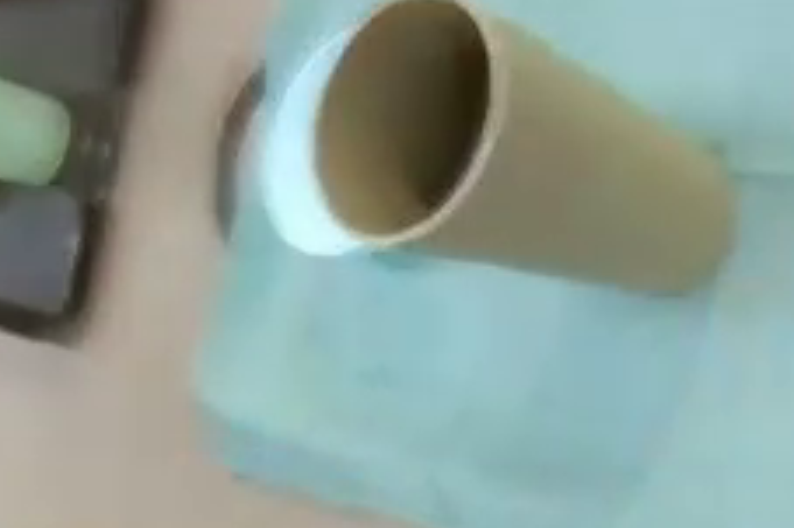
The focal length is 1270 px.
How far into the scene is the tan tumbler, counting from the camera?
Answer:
Approximately 38.8 centimetres
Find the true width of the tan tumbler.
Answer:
Approximately 7.5 centimetres
